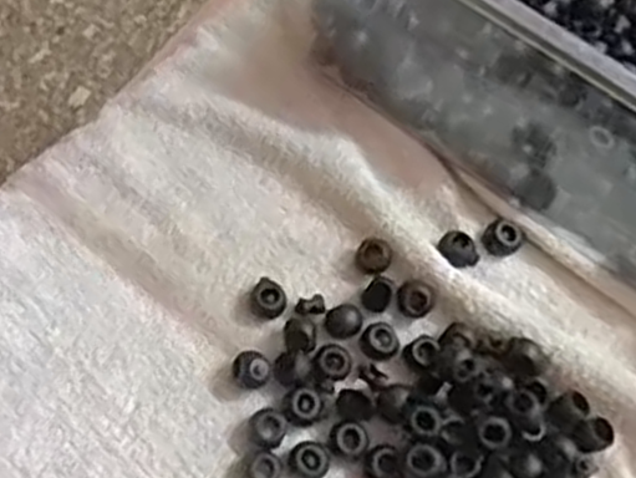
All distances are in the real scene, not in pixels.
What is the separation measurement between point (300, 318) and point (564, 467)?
0.116 meters

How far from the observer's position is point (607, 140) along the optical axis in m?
0.443

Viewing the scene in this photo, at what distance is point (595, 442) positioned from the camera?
1.314 feet

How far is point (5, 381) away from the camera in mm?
376

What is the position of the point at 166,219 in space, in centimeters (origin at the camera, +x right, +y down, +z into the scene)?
(-6.7, -0.8, 41.4)

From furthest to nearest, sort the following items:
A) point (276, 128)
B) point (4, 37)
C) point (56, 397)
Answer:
point (4, 37) > point (276, 128) > point (56, 397)

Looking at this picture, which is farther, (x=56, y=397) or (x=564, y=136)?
(x=564, y=136)

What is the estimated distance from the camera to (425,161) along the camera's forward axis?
445 mm

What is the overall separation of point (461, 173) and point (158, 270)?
144 millimetres

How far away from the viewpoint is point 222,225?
0.417m

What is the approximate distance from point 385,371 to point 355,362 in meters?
0.014

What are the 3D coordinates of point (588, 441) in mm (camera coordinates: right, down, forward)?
(105, 79, 401)

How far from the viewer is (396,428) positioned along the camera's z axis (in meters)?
0.390

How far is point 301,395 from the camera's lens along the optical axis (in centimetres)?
38.6

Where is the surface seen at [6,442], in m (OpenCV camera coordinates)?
(-0.123, 0.081, 0.368)

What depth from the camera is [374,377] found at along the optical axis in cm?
40.3

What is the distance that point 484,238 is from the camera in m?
0.429

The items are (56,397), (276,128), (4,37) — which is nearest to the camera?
(56,397)

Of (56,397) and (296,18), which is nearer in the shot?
(56,397)

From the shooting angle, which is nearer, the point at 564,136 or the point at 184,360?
the point at 184,360

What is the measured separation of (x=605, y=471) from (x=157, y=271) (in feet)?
0.649

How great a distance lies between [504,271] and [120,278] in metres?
0.167

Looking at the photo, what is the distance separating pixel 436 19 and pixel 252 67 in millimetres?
87
